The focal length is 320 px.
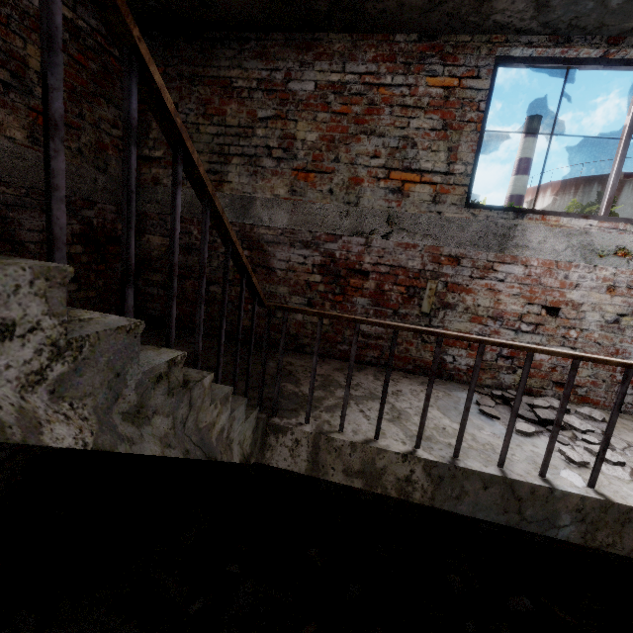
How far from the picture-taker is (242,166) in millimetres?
3510

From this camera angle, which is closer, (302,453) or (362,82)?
(302,453)

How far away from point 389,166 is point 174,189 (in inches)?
107

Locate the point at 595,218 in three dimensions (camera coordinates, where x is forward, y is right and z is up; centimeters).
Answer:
(304, 268, 95)

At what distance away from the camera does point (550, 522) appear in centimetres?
189

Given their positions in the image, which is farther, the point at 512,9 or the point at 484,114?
the point at 484,114

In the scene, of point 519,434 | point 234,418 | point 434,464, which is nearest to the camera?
point 234,418

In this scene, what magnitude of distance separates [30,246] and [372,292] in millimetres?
3198

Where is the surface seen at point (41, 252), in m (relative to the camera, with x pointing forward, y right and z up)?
(2.85, -2.48, 0.57)

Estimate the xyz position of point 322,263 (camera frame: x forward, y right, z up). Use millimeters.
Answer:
(3510, 71, 587)

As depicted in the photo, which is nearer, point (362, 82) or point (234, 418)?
point (234, 418)

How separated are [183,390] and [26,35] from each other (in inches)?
132

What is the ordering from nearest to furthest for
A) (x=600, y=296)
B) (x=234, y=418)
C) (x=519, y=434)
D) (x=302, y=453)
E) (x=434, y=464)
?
(x=234, y=418), (x=434, y=464), (x=302, y=453), (x=519, y=434), (x=600, y=296)

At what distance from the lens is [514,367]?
3.29 metres

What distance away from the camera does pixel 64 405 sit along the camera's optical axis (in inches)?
25.6

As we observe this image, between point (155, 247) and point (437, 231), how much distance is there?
10.7 feet

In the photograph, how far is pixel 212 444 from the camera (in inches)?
54.1

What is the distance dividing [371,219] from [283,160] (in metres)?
1.14

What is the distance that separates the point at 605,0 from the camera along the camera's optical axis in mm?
2391

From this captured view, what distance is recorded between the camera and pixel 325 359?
3.63 metres

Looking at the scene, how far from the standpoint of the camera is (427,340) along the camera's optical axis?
3.42m

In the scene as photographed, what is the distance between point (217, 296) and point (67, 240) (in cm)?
151

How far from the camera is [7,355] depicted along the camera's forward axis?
531mm
